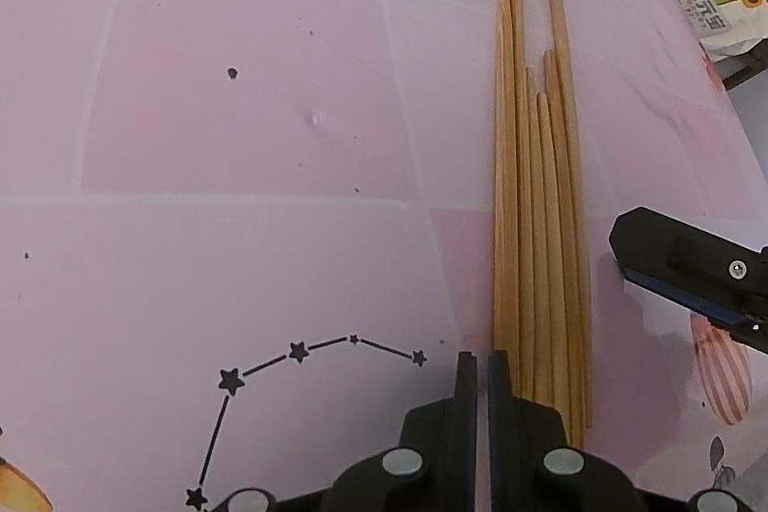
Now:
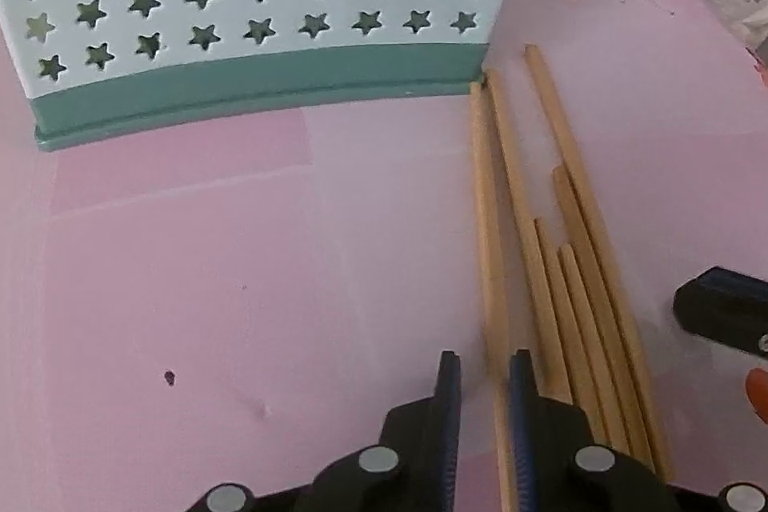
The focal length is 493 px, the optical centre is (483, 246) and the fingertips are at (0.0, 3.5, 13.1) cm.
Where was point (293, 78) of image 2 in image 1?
out of view
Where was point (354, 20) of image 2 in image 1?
out of view
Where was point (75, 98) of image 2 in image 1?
out of view
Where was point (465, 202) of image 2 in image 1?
[482, 45]
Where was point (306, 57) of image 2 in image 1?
out of view
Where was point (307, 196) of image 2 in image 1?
out of view
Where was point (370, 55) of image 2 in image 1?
out of view
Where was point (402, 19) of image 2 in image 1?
out of view
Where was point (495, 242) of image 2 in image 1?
[501, 82]
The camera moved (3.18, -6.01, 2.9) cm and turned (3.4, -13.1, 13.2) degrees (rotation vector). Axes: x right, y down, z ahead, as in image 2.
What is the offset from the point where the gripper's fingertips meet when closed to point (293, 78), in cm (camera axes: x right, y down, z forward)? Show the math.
Match in image 1: out of view, so can't triangulate
Depth ≈ 15.6 cm
Right of the camera ≈ -6.6 cm
Down from the camera ≈ -5.9 cm
From the fingertips = (right, down, depth) - fingertips = (-6.6, -5.9, 15.6) - (0.0, 3.5, 13.1) = (-6.6, -9.4, 2.5) cm
Between the fingers? no
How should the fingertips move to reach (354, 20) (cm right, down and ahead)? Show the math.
Match in image 1: out of view, so can't triangulate
Depth ≈ 14.8 cm
Right of the camera ≈ -4.3 cm
Down from the camera ≈ -7.5 cm
From the fingertips = (right, down, depth) - fingertips = (-4.3, -7.5, 14.8) - (0.0, 3.5, 13.1) = (-4.3, -11.0, 1.7) cm
Between the fingers? no
